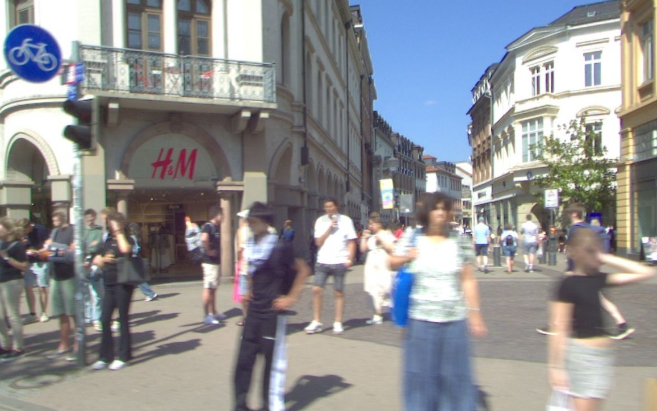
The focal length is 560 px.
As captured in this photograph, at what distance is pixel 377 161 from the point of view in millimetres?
54678

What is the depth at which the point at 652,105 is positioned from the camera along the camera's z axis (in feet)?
70.6

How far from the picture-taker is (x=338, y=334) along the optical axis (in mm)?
7626

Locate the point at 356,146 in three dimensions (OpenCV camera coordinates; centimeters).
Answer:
(198, -402, 4063)

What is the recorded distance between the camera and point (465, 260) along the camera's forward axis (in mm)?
3808

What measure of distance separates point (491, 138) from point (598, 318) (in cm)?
4928

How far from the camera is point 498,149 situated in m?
47.3

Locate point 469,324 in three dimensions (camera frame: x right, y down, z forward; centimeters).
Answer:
(96, 78, 384)

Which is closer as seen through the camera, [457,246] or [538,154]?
[457,246]

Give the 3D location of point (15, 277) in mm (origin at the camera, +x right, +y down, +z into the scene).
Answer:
(-3768, 831, 6449)

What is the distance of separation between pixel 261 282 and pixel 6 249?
4008 mm

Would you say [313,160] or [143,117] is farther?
[313,160]

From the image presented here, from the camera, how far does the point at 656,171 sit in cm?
2129

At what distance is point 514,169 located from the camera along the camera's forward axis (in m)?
38.9

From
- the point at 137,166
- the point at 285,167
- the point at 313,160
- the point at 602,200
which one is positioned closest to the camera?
the point at 137,166

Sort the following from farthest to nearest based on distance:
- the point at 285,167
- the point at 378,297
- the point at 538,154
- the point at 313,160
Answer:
1. the point at 538,154
2. the point at 313,160
3. the point at 285,167
4. the point at 378,297

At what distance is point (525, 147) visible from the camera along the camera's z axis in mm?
39080

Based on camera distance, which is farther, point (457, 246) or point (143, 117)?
point (143, 117)

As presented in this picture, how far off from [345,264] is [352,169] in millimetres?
29331

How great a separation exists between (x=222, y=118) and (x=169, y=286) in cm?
443

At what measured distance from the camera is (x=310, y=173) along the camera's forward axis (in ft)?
70.2

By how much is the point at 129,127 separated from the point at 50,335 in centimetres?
692

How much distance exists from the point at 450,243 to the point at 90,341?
5318 mm
